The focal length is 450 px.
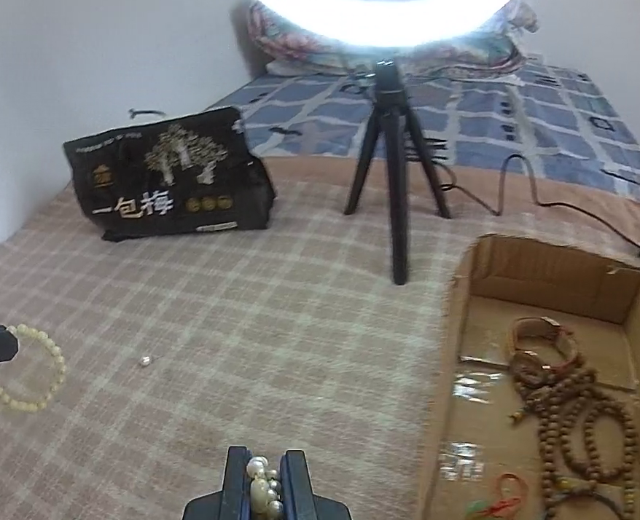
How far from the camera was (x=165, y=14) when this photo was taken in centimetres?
87.8

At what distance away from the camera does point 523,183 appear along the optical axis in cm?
55.8

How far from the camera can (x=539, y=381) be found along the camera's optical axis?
286 millimetres

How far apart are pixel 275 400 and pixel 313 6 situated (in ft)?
1.042

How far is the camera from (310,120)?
0.833m

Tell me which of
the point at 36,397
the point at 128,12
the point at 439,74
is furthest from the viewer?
the point at 439,74

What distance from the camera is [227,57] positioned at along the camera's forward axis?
3.729 feet

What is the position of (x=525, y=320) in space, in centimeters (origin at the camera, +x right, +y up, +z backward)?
(16.1, -4.0, -32.4)

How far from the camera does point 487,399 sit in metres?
0.293

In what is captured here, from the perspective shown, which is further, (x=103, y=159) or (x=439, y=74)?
(x=439, y=74)

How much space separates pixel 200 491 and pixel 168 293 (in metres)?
0.226

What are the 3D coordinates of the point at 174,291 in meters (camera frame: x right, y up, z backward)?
(-0.146, -0.030, -0.435)

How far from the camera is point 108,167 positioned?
0.488 m

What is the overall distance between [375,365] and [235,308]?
142 mm

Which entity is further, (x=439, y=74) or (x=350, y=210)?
(x=439, y=74)

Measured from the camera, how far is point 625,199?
0.526m

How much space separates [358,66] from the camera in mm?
1141

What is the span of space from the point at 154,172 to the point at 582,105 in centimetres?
102.1

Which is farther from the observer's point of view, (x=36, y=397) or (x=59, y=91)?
(x=59, y=91)

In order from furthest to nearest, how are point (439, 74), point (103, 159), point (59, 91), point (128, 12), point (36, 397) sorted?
point (439, 74), point (128, 12), point (59, 91), point (103, 159), point (36, 397)

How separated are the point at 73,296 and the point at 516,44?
3.617 feet

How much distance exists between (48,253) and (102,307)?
192 millimetres

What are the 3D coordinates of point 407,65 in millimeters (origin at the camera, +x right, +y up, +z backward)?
(240, 521, -1099)
